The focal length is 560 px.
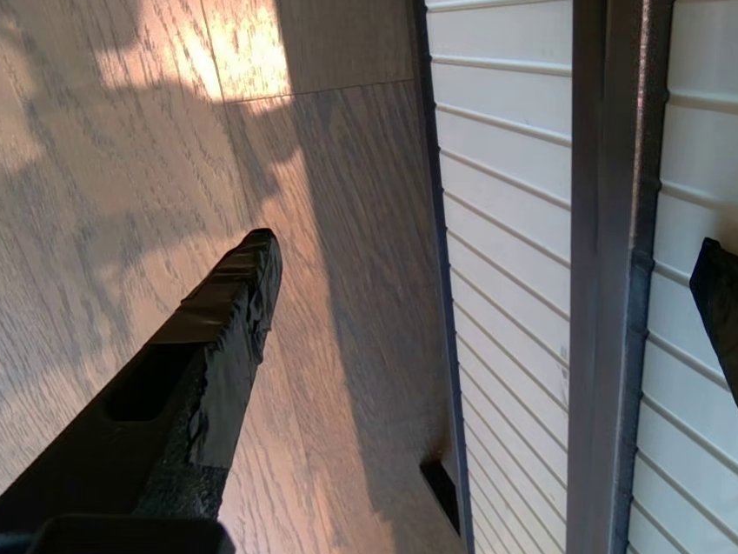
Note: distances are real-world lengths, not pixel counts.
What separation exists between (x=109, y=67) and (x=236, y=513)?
1.104ft

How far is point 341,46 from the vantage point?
0.360 m

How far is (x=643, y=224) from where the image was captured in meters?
0.135

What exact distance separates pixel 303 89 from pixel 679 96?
27.8cm

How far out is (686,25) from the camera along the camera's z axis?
11.3 centimetres

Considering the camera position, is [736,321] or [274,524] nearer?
[736,321]

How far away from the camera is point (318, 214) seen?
396mm

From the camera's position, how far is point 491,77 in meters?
0.207

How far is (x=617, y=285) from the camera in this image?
0.476 ft

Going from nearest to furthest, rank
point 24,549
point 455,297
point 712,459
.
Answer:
point 24,549 < point 712,459 < point 455,297

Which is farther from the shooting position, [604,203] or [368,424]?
[368,424]

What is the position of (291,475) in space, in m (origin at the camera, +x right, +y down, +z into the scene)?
(-0.061, 0.163, 0.468)

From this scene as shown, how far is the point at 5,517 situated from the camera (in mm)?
67

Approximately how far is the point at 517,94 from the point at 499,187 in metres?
0.041

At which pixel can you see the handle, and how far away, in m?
(609, 232), 0.142 m

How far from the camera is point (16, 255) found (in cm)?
35.4

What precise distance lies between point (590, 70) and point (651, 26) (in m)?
0.020

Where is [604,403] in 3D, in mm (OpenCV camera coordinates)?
(72, 39, 163)
